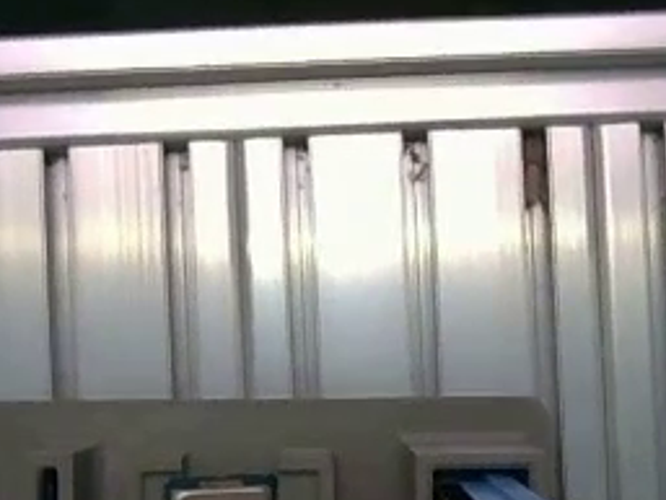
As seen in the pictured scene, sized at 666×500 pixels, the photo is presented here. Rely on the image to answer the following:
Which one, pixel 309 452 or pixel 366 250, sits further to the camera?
pixel 366 250

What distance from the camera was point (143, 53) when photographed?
13.84 inches

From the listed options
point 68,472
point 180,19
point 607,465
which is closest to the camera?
point 68,472

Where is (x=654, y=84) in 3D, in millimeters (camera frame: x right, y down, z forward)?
(109, -56, 350)

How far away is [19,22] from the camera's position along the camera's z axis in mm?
1210

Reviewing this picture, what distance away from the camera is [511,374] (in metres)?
0.341

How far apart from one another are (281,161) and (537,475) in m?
0.134

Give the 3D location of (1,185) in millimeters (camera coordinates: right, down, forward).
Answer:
(-111, -21, 349)

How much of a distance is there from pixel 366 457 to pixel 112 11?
979 mm

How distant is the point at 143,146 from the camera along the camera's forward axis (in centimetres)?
35.0

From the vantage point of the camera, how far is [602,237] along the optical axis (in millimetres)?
347

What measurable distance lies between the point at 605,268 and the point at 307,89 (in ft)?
0.385

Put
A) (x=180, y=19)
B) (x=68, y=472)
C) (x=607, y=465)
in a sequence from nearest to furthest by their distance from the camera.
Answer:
(x=68, y=472), (x=607, y=465), (x=180, y=19)

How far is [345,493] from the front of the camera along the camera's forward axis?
0.327 m

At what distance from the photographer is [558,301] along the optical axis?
1.128 ft

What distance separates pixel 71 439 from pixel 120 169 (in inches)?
3.57

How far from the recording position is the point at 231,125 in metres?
0.350

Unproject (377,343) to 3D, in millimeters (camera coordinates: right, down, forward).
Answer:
(15, 31, 343)

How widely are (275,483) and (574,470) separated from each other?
0.327ft

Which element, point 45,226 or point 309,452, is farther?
point 45,226

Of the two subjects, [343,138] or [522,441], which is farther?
[343,138]

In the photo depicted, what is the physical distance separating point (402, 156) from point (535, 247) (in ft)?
0.180

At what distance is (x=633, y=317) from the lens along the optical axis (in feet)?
1.124
